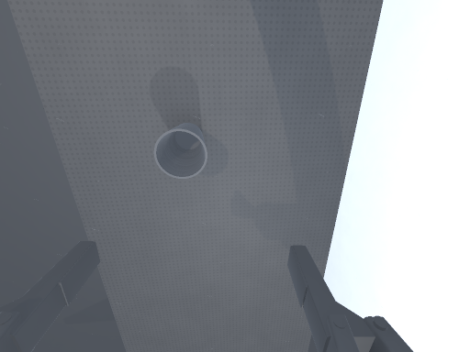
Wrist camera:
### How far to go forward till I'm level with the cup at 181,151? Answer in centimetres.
Around 27.9 cm forward.

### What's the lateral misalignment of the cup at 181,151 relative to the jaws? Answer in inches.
That's 2.6 in to the left.

